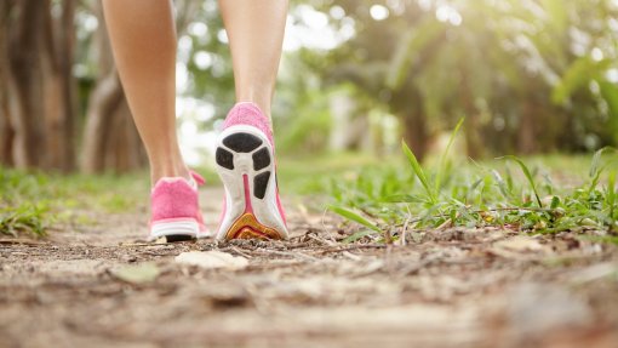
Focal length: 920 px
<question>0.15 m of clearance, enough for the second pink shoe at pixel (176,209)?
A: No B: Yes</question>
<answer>B: Yes</answer>
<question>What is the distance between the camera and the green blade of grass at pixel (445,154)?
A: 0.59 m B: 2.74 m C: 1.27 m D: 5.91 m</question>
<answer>C: 1.27 m</answer>
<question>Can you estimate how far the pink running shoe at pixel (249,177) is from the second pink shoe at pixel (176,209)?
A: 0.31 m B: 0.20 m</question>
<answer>B: 0.20 m</answer>
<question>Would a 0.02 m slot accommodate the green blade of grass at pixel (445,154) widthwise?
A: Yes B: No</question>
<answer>A: Yes</answer>
